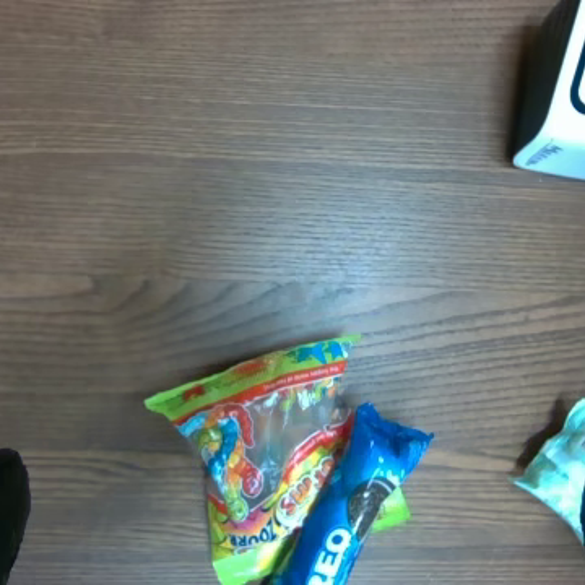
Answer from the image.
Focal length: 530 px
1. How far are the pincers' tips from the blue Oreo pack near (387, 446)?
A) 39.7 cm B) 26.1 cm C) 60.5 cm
B)
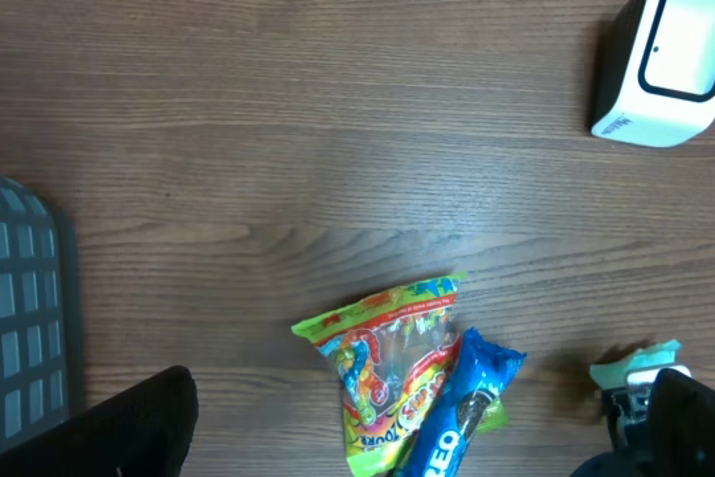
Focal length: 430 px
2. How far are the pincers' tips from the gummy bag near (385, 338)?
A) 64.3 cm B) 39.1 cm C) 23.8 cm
C)
